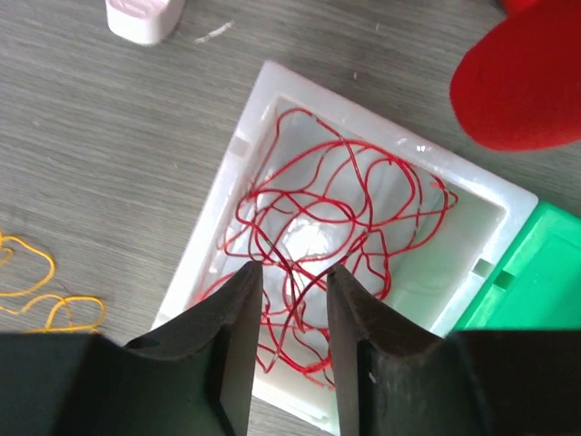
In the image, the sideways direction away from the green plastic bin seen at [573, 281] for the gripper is left.
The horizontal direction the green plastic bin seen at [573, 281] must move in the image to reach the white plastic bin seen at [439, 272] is left.
